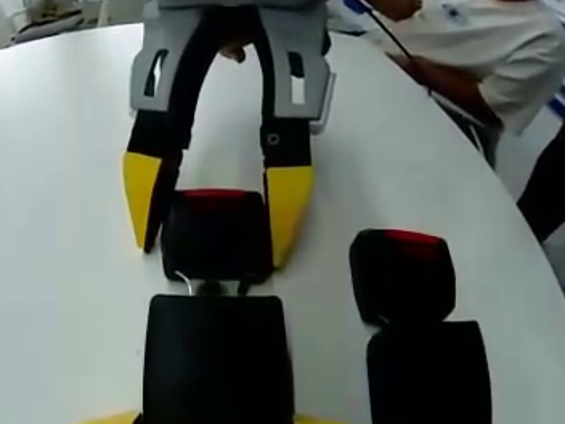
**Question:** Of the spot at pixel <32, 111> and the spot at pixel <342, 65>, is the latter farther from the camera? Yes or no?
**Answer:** Yes

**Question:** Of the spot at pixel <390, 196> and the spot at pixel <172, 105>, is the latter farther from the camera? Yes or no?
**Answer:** No

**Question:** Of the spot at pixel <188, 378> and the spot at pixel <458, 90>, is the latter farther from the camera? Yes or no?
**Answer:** Yes

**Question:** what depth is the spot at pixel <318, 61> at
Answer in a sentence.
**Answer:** The camera sees the spot at pixel <318, 61> at a depth of 0.158m.

